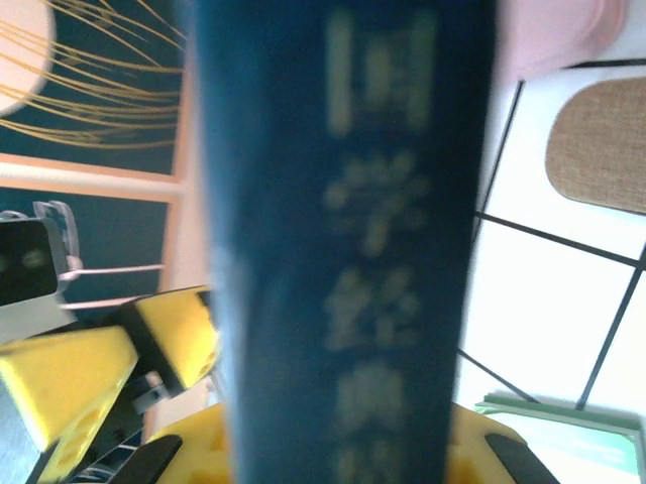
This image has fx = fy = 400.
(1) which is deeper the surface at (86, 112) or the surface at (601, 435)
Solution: The surface at (86, 112)
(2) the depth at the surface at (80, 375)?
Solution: 14.1 cm
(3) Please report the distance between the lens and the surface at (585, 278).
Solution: 22.3 cm
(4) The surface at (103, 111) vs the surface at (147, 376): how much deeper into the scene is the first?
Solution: 31.6 cm
